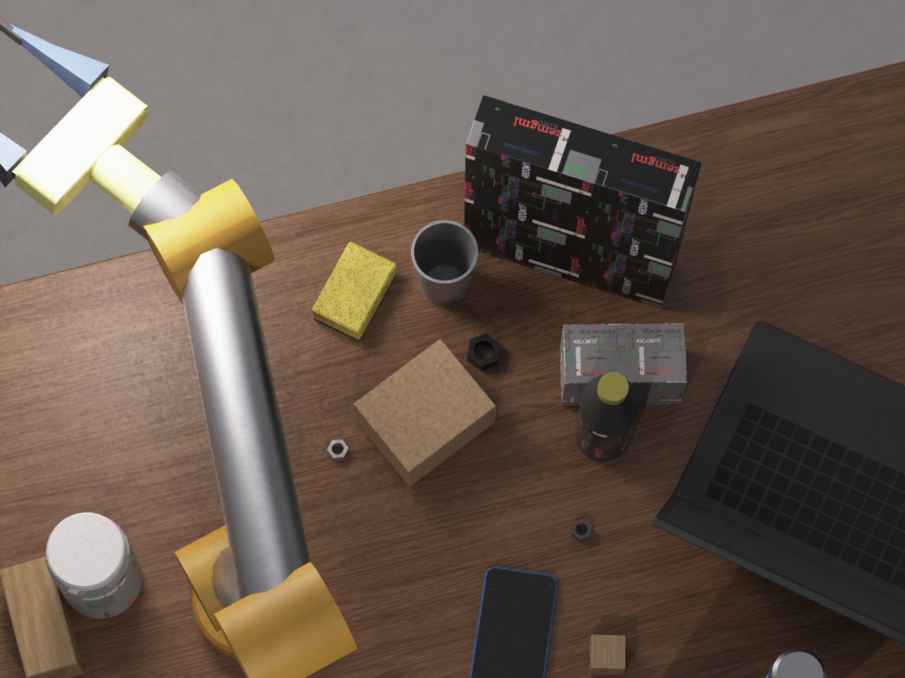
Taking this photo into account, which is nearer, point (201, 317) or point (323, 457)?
point (201, 317)

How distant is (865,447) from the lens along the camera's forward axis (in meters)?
2.701

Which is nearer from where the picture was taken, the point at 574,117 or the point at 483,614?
the point at 483,614

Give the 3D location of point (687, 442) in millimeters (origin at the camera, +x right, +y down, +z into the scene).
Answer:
(245, 108, 2714)

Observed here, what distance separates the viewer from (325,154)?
3679 millimetres

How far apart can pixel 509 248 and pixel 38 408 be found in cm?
52.1

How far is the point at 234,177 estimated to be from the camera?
3.668 m

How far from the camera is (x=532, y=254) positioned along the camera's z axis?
2.730 meters

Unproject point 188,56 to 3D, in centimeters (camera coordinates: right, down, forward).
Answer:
(-37.8, -40.4, 372.5)

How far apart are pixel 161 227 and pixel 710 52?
58.09 inches

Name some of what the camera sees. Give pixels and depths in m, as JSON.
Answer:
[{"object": "jar", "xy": [93, 565], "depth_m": 2.534}]

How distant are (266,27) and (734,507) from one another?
4.425 feet

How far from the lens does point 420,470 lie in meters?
2.670

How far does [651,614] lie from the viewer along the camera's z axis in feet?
8.720

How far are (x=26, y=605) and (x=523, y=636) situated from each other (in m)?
0.501

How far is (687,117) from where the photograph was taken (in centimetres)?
282.8

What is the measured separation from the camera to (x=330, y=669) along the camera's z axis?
2.639 metres
